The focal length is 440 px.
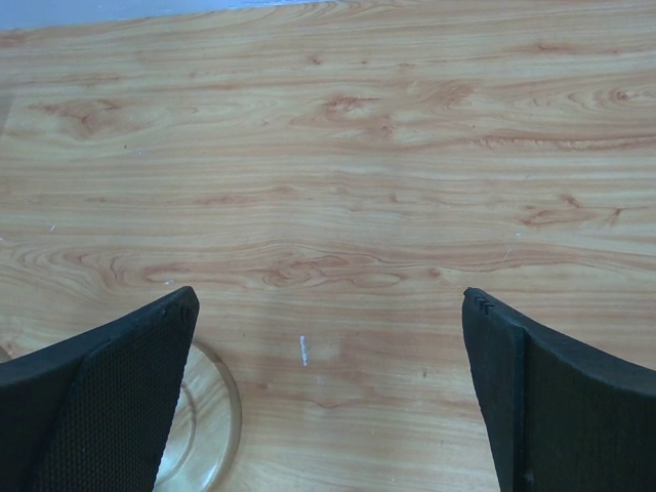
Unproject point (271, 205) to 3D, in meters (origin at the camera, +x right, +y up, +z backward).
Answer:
(-0.057, 0.041, -0.450)

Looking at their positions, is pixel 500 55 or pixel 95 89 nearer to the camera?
pixel 500 55

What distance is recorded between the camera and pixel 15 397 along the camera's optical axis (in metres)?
0.070

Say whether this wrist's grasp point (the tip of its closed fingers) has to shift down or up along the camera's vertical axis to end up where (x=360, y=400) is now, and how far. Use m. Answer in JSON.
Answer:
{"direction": "down", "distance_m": 0.112}

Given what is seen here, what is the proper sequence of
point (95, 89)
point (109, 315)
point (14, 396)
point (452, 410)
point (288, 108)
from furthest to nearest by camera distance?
point (95, 89), point (288, 108), point (109, 315), point (452, 410), point (14, 396)

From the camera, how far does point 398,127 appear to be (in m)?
0.449

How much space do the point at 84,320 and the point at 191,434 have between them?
0.174 meters

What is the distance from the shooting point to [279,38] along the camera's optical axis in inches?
20.46

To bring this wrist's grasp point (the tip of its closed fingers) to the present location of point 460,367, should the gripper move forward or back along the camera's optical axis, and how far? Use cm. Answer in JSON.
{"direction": "forward", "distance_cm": 21.4}

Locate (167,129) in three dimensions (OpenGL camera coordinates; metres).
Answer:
(-0.183, 0.133, -0.510)

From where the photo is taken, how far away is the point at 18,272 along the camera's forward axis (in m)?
0.488

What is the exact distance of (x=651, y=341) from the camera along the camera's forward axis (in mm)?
339

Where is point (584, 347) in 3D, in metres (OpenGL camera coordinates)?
(0.056, -0.022, -0.092)

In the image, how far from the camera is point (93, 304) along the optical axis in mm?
455

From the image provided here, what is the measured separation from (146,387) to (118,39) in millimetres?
595

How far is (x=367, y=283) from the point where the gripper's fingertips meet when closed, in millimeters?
257

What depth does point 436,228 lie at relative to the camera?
0.406 m

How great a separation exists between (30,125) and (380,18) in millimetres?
447

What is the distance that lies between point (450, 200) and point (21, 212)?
47.8cm

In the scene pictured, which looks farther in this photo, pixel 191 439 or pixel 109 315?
pixel 109 315

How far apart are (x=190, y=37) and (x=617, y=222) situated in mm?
519

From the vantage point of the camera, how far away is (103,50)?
0.573 m

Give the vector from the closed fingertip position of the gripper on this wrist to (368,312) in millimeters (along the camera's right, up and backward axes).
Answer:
(36, -41, -245)

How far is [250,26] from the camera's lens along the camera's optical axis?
53.5cm

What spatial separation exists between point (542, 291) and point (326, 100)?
292mm

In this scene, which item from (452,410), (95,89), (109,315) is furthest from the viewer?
(95,89)

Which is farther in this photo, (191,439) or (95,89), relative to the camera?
(95,89)
